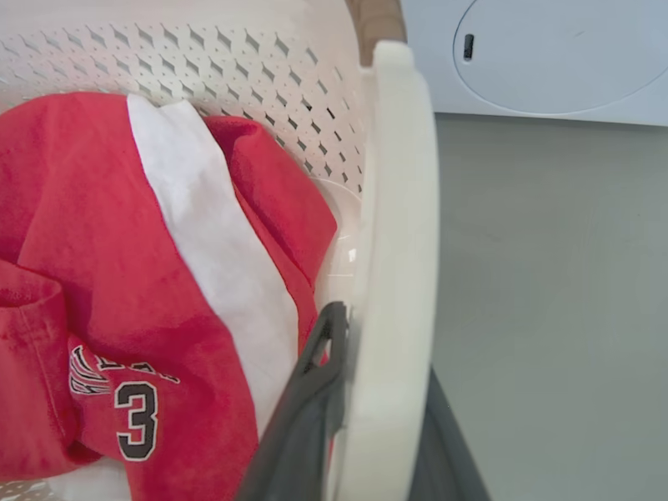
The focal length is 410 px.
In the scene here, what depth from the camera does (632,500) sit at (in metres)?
0.181

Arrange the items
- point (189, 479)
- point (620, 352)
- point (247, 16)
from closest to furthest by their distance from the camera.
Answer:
1. point (247, 16)
2. point (189, 479)
3. point (620, 352)

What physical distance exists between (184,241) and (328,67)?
3.43 inches

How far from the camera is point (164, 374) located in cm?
17.0

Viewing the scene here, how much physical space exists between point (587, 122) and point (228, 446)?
0.243 metres

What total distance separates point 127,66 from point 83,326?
0.106 meters

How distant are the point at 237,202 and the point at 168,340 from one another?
62mm

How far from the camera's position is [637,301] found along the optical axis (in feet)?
0.644

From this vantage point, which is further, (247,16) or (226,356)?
(226,356)

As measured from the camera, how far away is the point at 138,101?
16.7cm

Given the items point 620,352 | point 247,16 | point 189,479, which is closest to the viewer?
point 247,16

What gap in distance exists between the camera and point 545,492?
192 mm

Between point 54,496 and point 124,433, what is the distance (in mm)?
57

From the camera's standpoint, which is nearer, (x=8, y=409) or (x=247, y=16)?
(x=247, y=16)

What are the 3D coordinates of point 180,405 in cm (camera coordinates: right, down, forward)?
(-6.1, 6.2, 16.6)

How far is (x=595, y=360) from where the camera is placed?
19.7 cm

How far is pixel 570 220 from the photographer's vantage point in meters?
0.212

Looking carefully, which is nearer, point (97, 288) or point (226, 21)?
point (226, 21)

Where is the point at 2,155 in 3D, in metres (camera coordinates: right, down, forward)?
(-0.137, -0.039, 0.170)

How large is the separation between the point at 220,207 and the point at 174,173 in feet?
0.072

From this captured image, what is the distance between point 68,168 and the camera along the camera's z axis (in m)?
0.166

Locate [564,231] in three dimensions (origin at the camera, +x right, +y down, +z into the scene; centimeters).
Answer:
(12.4, -1.0, 21.1)

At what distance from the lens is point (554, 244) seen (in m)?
0.211
